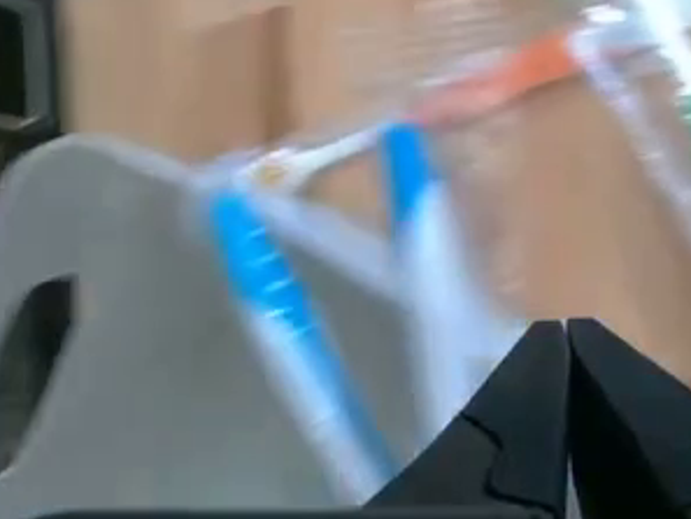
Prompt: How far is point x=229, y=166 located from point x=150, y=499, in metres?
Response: 0.104

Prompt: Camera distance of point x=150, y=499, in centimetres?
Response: 25.0

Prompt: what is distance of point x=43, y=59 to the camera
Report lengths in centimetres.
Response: 27.7

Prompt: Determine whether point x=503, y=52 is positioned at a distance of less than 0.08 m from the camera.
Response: nope

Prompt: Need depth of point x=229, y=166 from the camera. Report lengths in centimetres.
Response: 24.3

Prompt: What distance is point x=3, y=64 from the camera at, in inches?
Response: 10.5

